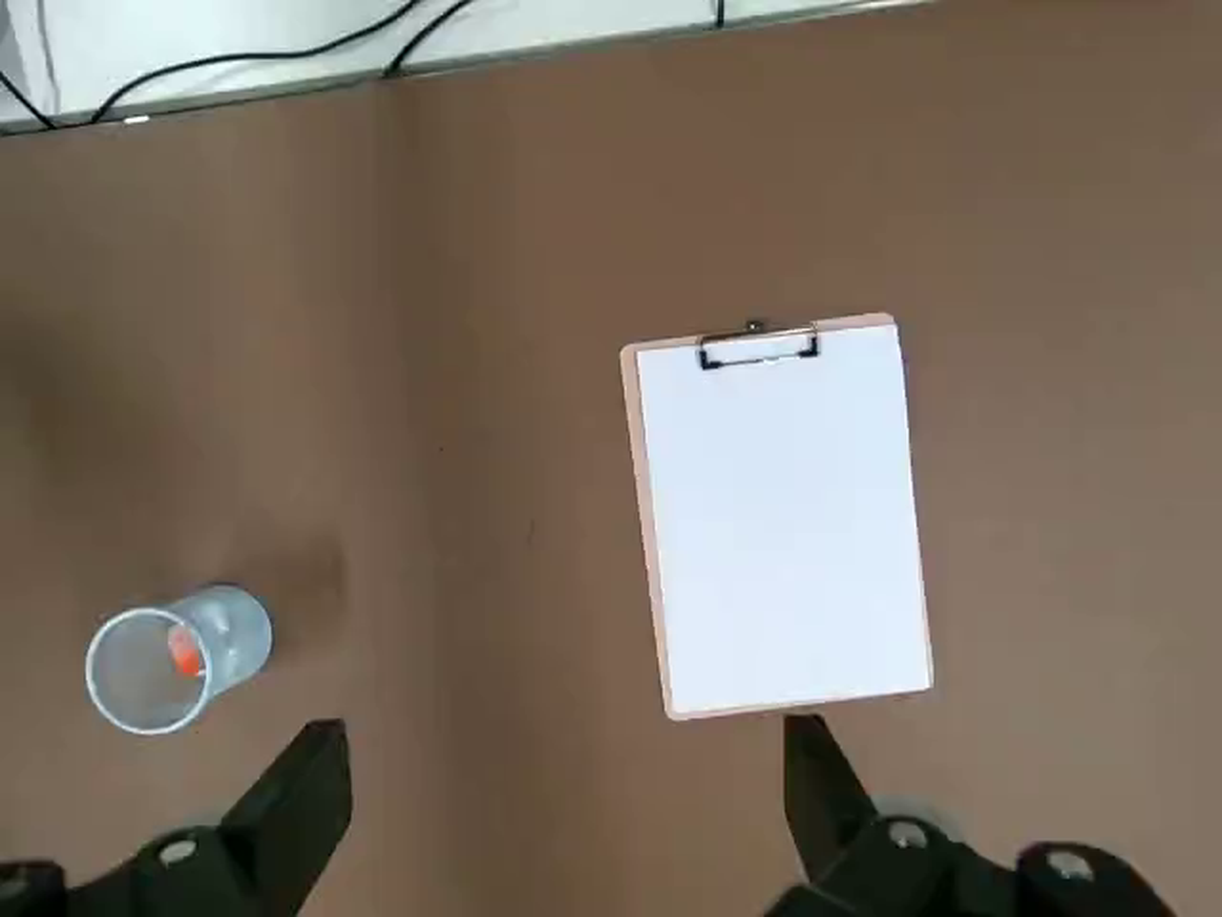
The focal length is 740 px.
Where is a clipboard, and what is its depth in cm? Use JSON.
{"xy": [766, 430], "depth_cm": 59.9}
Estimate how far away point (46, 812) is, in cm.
61.6
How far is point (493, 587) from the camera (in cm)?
60.7
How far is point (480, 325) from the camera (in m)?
0.60
